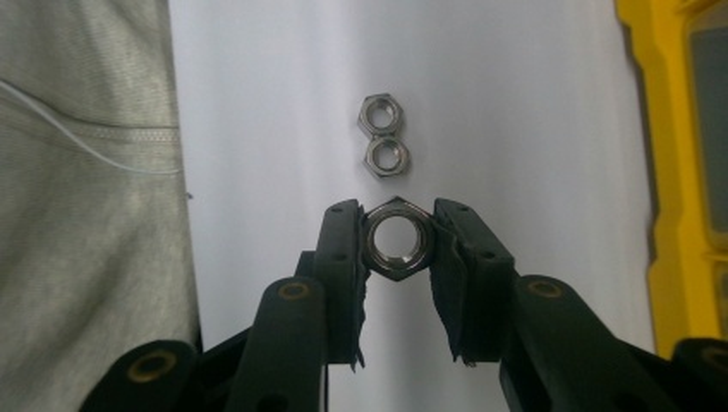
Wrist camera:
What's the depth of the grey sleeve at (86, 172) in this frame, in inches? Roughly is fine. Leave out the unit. 8
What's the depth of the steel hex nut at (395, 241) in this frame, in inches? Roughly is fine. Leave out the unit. 8
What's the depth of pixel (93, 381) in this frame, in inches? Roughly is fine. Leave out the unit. 8
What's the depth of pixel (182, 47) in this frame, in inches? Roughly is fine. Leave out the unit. 8
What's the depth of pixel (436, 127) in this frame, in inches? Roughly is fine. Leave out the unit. 8
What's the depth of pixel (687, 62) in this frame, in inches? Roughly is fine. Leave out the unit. 7
